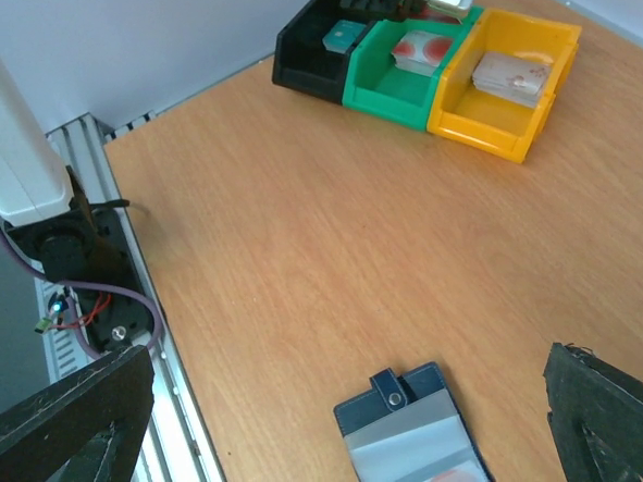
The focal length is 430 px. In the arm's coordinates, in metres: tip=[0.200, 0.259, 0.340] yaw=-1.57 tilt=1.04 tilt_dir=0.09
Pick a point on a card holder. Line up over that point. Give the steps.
Card holder: at (405, 433)
Spot straight below the gripper: (401, 461)
Error right in the image ≈ 0.005 m
Error up in the image ≈ 0.020 m
Image right, in the arm's axes = (cos(yaw), sin(yaw)) = (cos(-1.57), sin(-1.57)) = (0.001, -1.000)
Image up, in the arm's axes = (-sin(yaw), cos(yaw)) = (1.000, 0.001)
Move = error right · image right + error up · image up = 0.005 · (0.001, -1.000) + 0.020 · (1.000, 0.001) = (0.020, -0.005) m
New position = tip + move = (0.200, 0.259) + (0.020, -0.005) = (0.220, 0.254) m
Length of the move = √(0.020² + (-0.005)²) = 0.021 m
Already lined up (within 0.02 m)? 0.021 ≥ 0.02, so no
